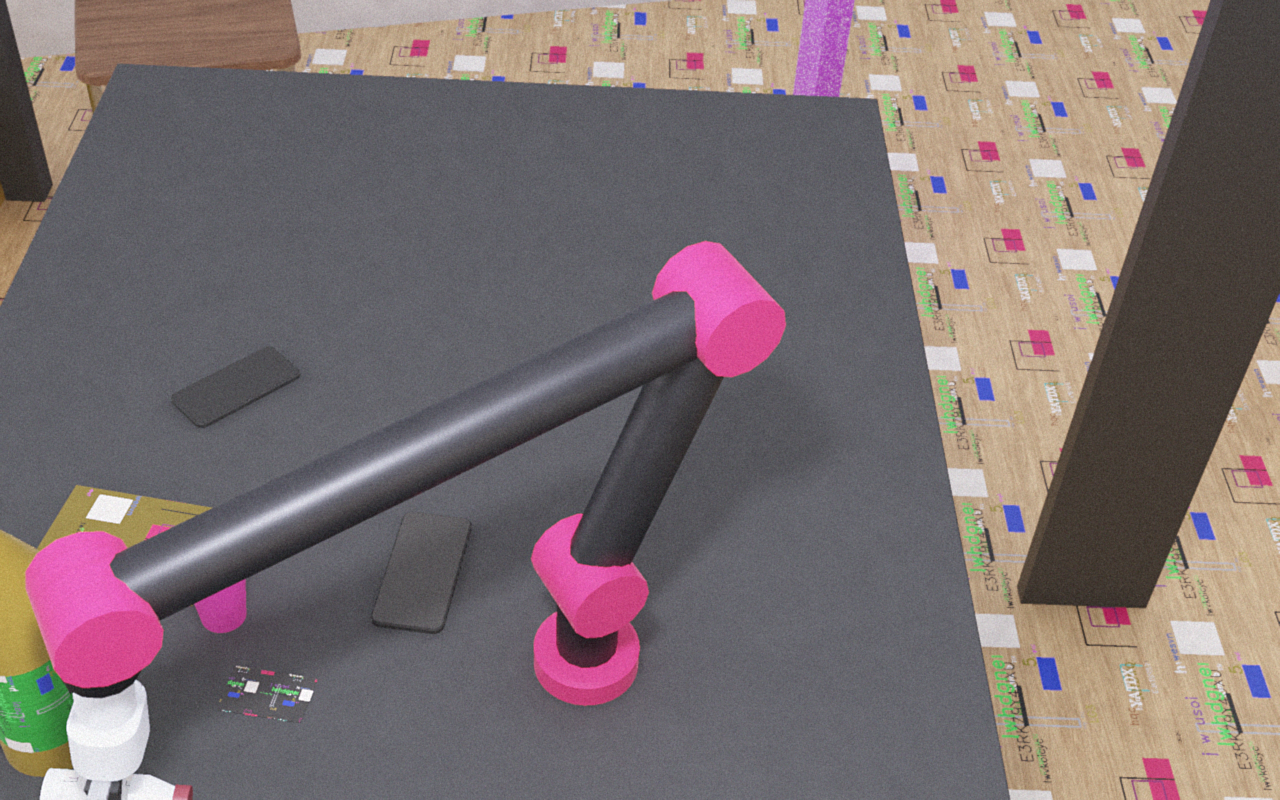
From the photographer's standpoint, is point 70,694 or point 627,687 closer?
point 70,694

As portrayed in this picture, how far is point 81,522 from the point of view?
5.474 ft

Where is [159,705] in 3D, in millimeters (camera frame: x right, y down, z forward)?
(-471, 299, 1523)

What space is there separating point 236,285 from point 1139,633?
66.05 inches

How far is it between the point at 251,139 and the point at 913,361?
3.285ft

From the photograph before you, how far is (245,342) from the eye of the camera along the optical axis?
1.92 m

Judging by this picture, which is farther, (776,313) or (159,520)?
(159,520)

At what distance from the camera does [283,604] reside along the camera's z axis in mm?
1621

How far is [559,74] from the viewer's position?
13.088 feet

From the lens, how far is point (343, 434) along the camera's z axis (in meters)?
1.81

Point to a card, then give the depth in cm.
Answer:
[267,694], 153.7 cm

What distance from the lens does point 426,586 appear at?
1.64 meters

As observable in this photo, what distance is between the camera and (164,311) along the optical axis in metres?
1.95

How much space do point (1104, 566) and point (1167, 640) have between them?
182 mm

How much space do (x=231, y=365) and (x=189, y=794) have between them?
65.8cm

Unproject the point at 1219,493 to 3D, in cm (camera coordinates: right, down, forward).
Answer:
(111.9, 18.1, 299.9)

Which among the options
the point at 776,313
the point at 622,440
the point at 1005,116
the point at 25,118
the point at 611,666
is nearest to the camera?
the point at 776,313

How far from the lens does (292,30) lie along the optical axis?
10.502 feet
